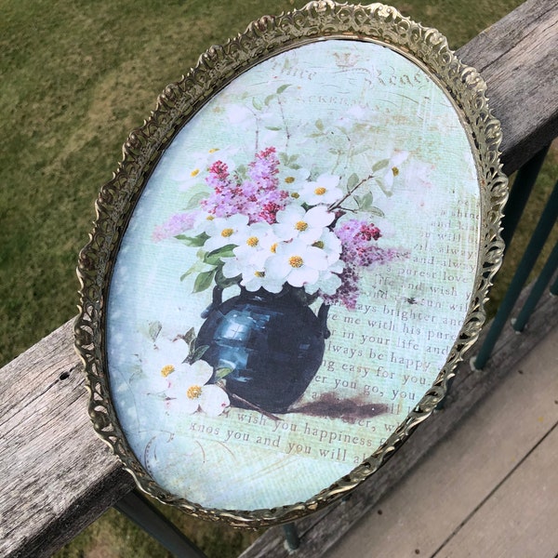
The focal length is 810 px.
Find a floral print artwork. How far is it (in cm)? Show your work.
Pixel: (293, 277)
Edges: (192, 500), (393, 50)
Size in the image = √((393 - 192)² + (500 - 50)²) = 493 px
True size ≈ 34.0 cm
Depth = focal length · true size / size in the image = 810 · 34.0 / 493 = 55.9 cm
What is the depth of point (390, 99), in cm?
61.8
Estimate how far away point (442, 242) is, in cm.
55.6
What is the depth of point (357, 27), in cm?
64.8
